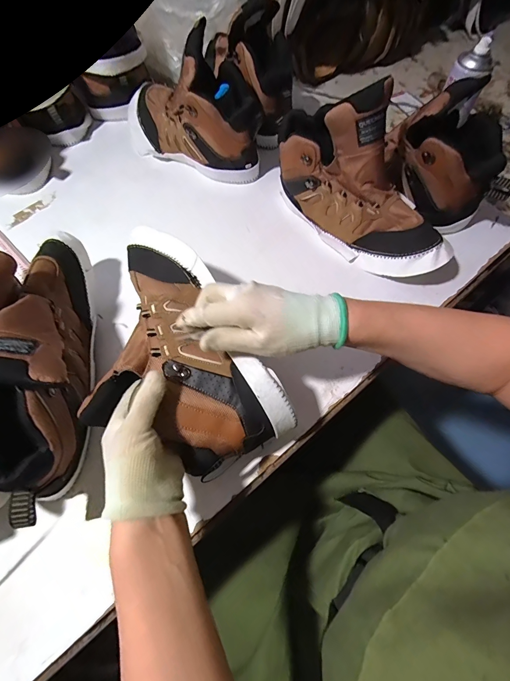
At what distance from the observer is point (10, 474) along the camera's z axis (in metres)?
0.275

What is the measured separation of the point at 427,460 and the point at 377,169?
1.436 ft

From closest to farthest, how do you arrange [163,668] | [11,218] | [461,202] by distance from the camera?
[163,668]
[461,202]
[11,218]

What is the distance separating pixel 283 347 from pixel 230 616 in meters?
0.423

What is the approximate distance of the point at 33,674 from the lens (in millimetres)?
302

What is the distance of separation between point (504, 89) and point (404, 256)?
738mm

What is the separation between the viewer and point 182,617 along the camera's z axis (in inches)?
9.29

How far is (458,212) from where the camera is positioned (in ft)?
1.541

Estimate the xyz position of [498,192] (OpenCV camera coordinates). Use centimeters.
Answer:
(33.2, -20.1, 45.0)

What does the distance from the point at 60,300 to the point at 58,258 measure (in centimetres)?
5.9

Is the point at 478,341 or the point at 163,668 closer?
the point at 163,668

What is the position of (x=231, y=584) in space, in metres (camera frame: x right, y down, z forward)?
(-0.034, 0.362, 0.492)

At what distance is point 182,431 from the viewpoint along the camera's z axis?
1.005 ft

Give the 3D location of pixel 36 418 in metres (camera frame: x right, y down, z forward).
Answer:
(-0.191, 0.068, 0.289)

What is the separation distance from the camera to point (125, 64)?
0.590 meters

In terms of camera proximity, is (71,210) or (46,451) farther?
(71,210)

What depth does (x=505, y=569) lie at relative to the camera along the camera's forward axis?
0.196 m

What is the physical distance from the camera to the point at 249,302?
27.9 cm

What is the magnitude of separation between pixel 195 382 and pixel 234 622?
382 millimetres

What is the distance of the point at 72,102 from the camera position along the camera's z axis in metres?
0.615

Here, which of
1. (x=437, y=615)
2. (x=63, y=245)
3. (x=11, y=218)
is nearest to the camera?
(x=437, y=615)

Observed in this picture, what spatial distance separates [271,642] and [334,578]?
0.155 metres

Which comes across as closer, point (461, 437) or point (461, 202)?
point (461, 202)
